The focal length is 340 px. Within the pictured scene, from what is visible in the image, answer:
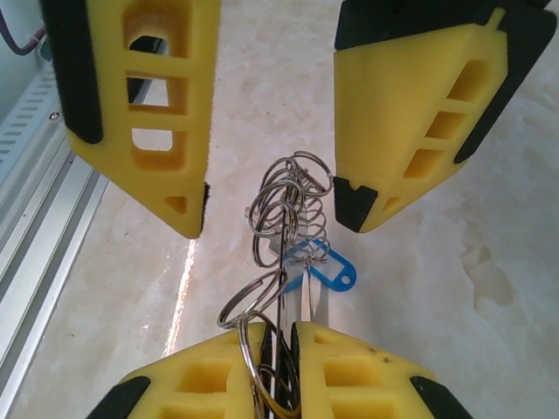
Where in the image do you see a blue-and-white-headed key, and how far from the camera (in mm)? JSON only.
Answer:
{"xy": [326, 266], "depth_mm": 227}

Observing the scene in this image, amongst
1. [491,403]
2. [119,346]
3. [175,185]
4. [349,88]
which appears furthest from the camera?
[119,346]

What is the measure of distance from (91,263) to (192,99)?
21.6 centimetres

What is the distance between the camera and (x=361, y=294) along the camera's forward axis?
0.216 meters

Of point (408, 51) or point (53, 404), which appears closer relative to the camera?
point (408, 51)

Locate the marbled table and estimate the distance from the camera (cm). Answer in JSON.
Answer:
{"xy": [420, 289], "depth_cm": 21.5}

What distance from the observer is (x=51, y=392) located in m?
0.196

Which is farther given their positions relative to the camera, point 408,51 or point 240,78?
point 240,78

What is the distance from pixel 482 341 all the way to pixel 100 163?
0.218m

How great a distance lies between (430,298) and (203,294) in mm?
143

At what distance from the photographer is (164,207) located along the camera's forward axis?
0.254 ft

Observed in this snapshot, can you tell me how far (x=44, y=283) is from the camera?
0.232 meters

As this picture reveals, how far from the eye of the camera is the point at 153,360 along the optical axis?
20.2 centimetres

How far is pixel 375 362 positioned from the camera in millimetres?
69

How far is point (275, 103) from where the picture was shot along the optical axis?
1.025ft

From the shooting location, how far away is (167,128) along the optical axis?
6.6cm

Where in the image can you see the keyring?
[284,204]

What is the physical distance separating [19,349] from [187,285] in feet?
0.352

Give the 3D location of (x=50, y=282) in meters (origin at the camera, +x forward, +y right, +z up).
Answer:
(0.232, -0.157, -0.047)

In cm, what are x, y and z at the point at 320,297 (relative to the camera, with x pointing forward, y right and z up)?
(21.6, 2.5, -5.3)
